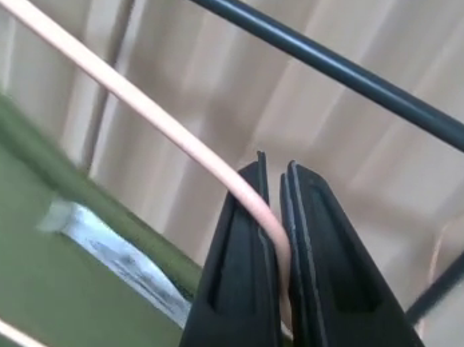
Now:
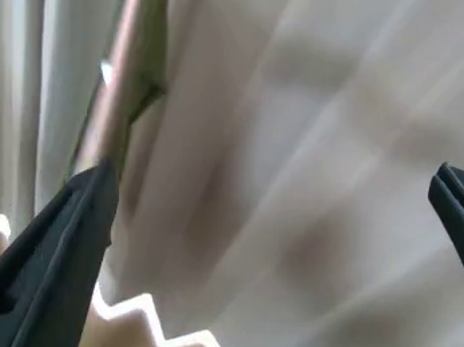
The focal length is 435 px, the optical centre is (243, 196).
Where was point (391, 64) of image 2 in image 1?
[313, 137]
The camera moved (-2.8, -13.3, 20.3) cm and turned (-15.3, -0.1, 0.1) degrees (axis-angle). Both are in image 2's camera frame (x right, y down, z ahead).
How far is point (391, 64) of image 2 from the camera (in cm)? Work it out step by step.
Same point in image 1: (313, 137)
Lens distortion: small
Corrected for the turn = (313, 137) rotated by (15.3, 0.1, -0.1) degrees = (319, 11)
Shift in x = 319 - 391 = -72 px
Pixels from centre = 319 - 243 = 76 px
Depth = (focal length * move right - pixels from centre * move ahead) / shift = (435 * (-2.8) - 76 * 20.3) / (-72) = (-1218 - 1542.8) / (-72) = -2760.8 / (-72) = 38.3 cm
